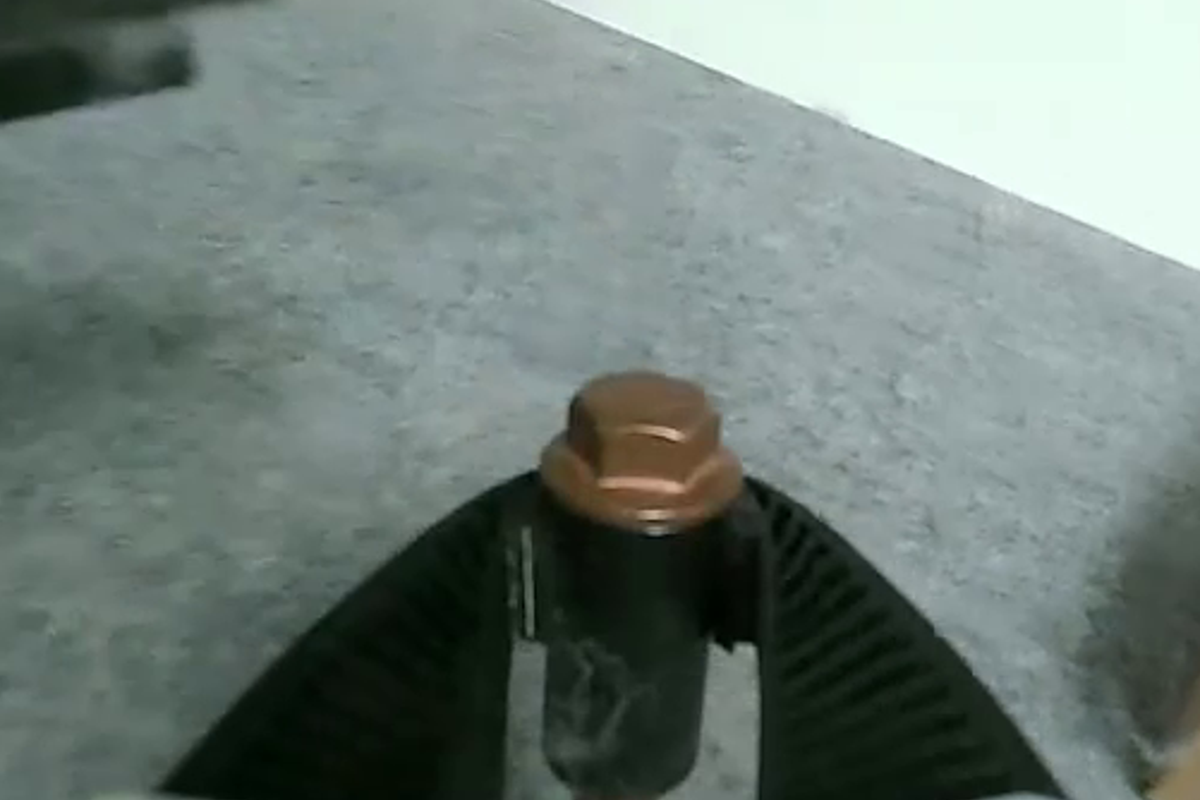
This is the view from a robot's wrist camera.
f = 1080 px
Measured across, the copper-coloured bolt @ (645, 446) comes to 2.0 cm.
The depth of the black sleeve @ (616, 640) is 11.4 cm.
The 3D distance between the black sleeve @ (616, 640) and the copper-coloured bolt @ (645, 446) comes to 2.1 cm.
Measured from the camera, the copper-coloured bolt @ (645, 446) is 11.1 cm away.
